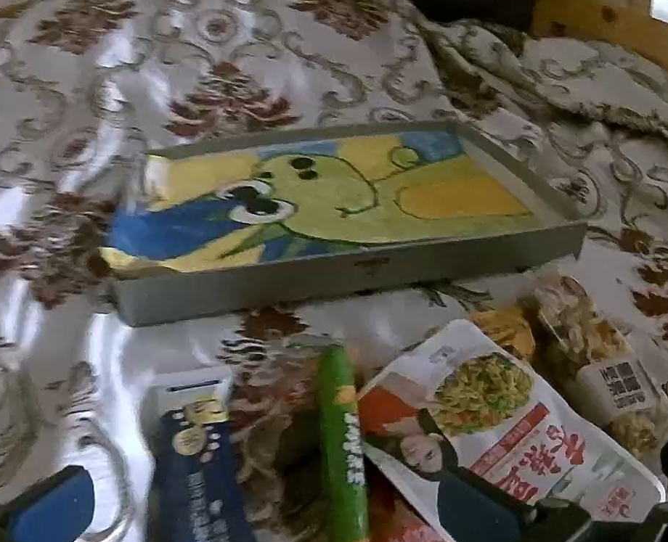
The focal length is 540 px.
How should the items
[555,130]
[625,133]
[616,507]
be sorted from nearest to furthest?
1. [616,507]
2. [625,133]
3. [555,130]

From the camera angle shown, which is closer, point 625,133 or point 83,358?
point 83,358

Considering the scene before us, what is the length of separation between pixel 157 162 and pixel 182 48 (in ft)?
0.854

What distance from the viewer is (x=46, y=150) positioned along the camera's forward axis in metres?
0.536

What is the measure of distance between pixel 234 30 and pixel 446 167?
0.390 m

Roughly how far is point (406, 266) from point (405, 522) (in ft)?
0.615

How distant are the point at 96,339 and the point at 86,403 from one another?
6.6 cm

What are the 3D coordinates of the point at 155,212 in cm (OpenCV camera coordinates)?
(-16.1, -5.6, 47.3)

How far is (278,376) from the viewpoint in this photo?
30.6cm

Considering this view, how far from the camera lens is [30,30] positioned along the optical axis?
664mm

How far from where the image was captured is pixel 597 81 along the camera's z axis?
24.34 inches

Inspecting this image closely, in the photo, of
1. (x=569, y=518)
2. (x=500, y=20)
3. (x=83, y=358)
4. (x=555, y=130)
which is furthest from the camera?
(x=500, y=20)

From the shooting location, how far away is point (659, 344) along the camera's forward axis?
12.45 inches

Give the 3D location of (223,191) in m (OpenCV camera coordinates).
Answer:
(-0.104, -0.077, 0.507)

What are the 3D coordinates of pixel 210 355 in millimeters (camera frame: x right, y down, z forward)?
(-75, 52, 321)

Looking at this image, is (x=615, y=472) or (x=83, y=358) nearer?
(x=615, y=472)

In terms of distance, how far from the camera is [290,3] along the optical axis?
770 millimetres

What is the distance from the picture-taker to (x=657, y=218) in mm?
456

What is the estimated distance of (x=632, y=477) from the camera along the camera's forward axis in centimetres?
22.2

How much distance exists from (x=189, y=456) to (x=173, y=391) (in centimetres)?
5.1

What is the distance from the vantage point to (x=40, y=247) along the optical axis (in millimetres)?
368

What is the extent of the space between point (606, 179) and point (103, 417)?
49.4 centimetres

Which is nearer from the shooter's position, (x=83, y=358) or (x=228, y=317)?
(x=83, y=358)
